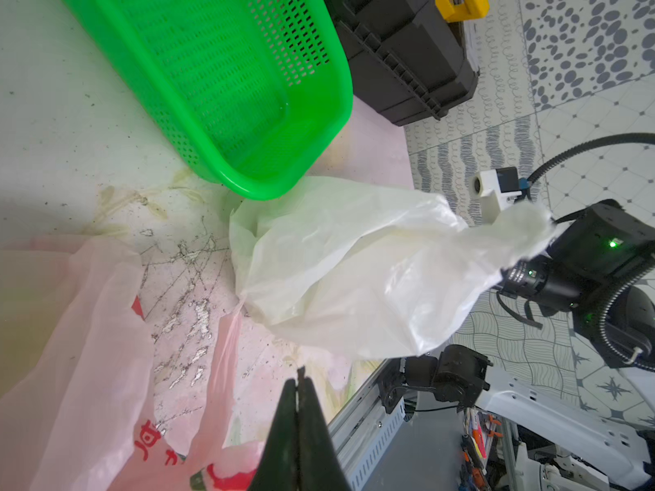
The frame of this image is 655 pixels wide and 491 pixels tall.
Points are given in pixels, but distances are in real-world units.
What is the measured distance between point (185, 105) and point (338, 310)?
20.2 centimetres

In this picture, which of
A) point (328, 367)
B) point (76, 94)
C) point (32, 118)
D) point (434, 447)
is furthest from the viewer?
point (434, 447)

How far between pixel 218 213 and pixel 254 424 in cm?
24.0

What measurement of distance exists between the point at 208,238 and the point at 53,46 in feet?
0.655

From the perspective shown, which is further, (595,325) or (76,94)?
(595,325)

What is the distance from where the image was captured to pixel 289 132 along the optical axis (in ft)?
1.202

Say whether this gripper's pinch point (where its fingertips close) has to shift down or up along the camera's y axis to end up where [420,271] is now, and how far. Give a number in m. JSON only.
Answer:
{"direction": "up", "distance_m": 0.029}

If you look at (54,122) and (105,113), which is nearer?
(54,122)

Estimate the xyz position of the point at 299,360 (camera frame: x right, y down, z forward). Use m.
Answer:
(-0.043, 0.151, 0.391)

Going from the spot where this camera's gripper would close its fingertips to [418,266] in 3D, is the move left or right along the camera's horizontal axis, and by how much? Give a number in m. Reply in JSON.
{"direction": "right", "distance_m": 0.082}

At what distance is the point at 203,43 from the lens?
306 millimetres

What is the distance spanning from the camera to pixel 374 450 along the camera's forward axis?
50.8 cm

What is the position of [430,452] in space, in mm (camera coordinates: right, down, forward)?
(233, 448, 679)

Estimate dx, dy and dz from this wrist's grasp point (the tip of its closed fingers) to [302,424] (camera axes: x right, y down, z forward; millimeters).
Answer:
(3, -4, -23)

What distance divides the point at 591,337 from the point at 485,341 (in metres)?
0.511

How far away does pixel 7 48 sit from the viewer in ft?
0.596

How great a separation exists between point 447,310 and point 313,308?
11.4cm

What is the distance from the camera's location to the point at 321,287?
0.258 metres

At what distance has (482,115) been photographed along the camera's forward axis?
2.316ft

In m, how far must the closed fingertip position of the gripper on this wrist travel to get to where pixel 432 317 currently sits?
0.171

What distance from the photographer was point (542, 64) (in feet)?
2.047

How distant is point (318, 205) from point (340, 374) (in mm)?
311

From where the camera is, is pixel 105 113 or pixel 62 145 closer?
pixel 62 145

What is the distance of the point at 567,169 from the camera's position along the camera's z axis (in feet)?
2.094

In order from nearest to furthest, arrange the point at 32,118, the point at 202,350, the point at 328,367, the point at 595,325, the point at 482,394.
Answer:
the point at 32,118 < the point at 202,350 < the point at 595,325 < the point at 328,367 < the point at 482,394

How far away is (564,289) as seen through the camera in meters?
0.360

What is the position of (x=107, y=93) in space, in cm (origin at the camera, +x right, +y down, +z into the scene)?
(-20.3, -13.1, 23.1)
